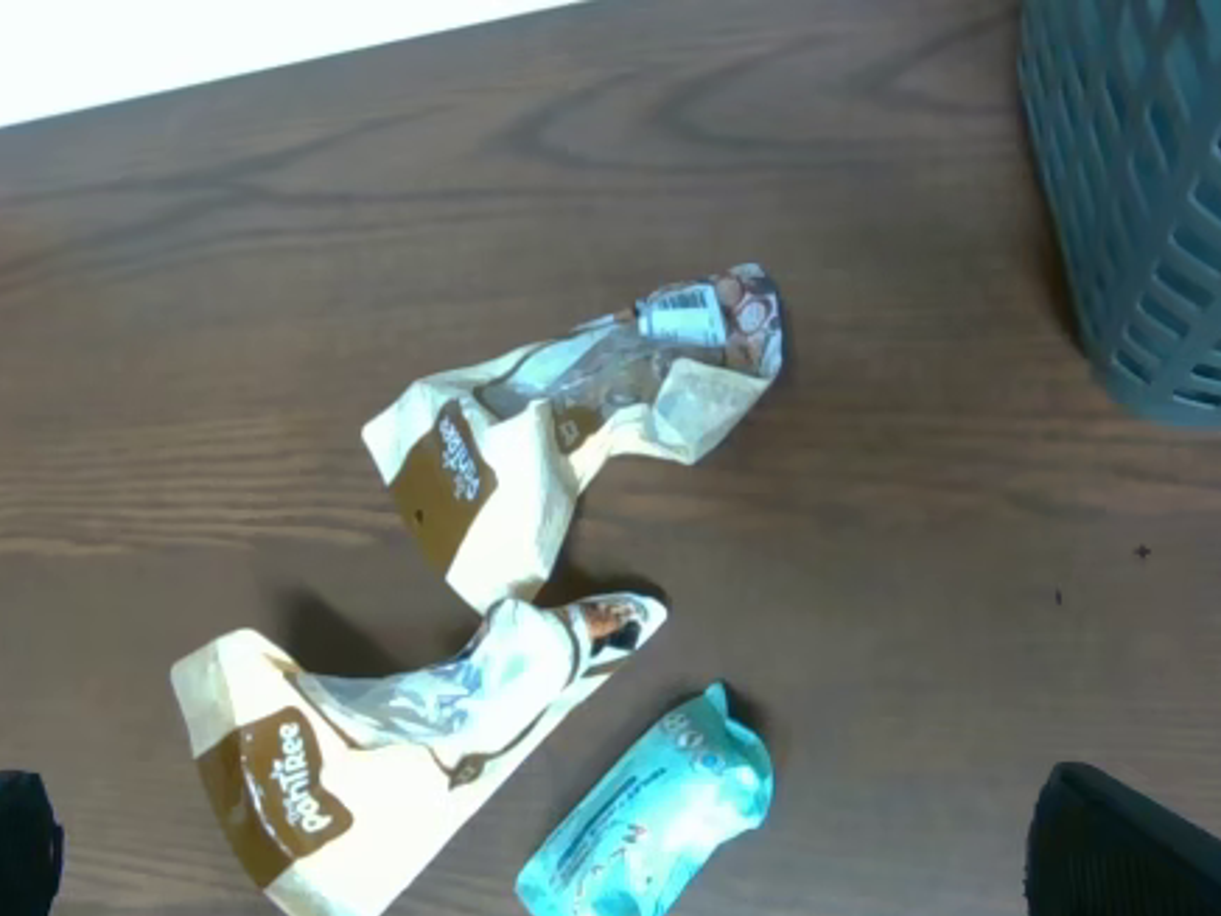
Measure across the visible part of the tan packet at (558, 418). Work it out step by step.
Real size ≈ 21.8 cm
Edge pixels: (415, 535), (748, 265)
Apparent size = sqrt((748 - 415)^2 + (535 - 265)^2) = 429 px
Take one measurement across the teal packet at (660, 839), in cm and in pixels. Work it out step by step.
Real size ≈ 5.3 cm
Edge pixels: (599, 784), (697, 872)
Apparent size = sqrt((697 - 599)^2 + (872 - 784)^2) = 132 px
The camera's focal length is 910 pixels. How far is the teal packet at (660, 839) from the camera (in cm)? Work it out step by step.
Distance = focal length * real size / apparent size = 910 * 5.3 / 132 = 36.5 cm
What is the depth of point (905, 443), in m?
0.420
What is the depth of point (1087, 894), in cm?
8.7
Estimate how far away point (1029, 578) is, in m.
0.386
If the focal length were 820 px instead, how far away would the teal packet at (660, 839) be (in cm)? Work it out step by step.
Distance = focal length * real size / apparent size = 820 * 5.3 / 132 = 32.9 cm
